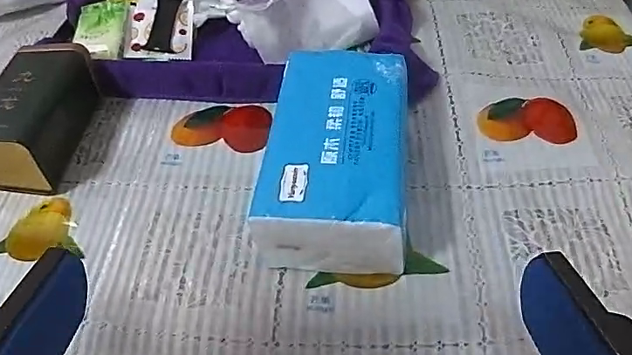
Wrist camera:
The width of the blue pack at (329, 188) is 9 cm.
